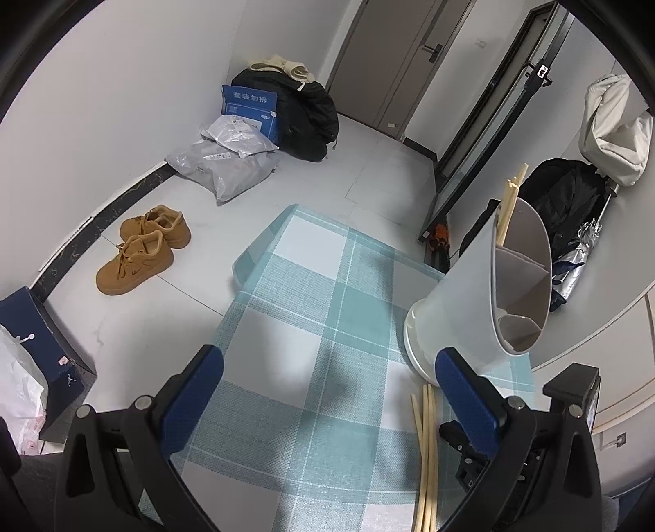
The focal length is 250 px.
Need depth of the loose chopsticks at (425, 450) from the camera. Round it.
I'd say 19 centimetres.
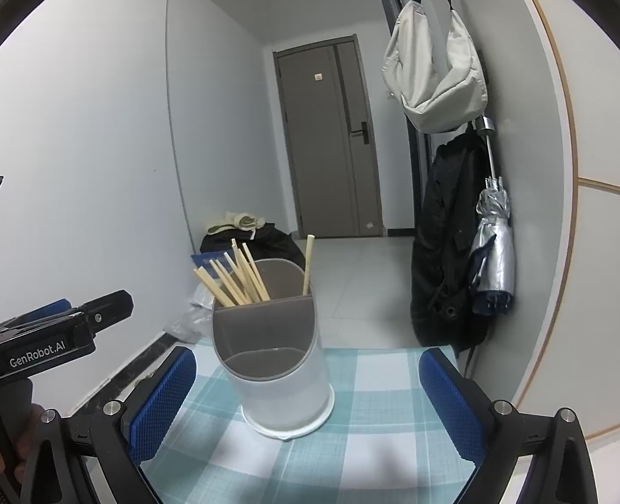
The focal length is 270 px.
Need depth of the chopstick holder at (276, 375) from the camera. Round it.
I'd say 23 centimetres.
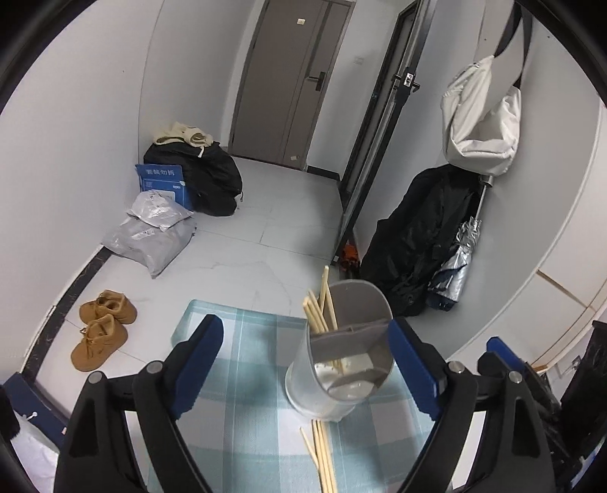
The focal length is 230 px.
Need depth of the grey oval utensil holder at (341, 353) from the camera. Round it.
I'd say 26 centimetres.
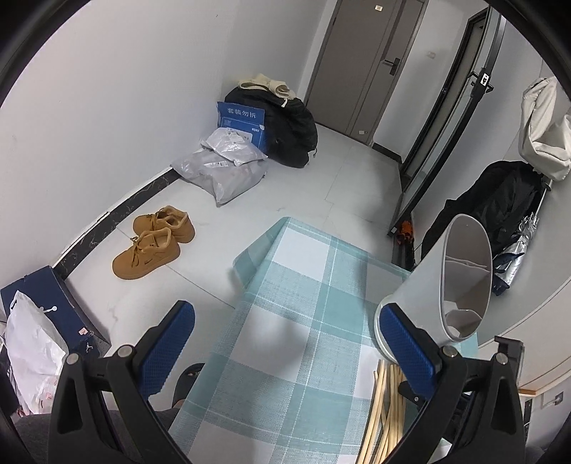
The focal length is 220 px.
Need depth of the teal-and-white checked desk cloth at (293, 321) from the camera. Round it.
I'd say 25 centimetres.
